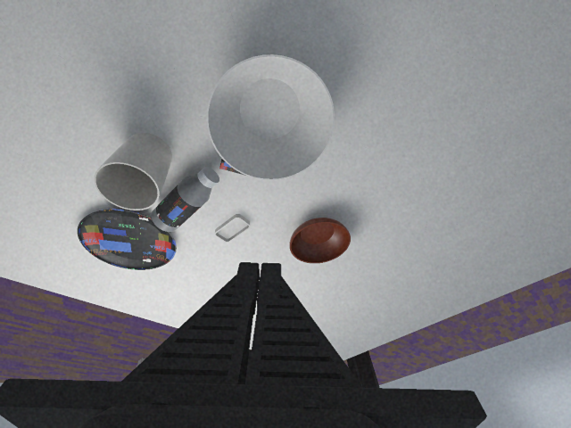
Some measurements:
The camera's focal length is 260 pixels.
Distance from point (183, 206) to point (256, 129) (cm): 16
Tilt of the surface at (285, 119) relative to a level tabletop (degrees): 0
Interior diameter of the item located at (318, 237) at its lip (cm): 11
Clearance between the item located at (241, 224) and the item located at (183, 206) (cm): 6
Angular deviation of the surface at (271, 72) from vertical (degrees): 39
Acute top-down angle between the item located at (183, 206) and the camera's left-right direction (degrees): 42
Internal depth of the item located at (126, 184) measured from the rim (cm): 8
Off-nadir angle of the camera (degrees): 42
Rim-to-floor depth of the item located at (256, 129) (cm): 5
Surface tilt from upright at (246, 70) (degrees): 33
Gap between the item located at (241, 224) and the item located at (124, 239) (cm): 7
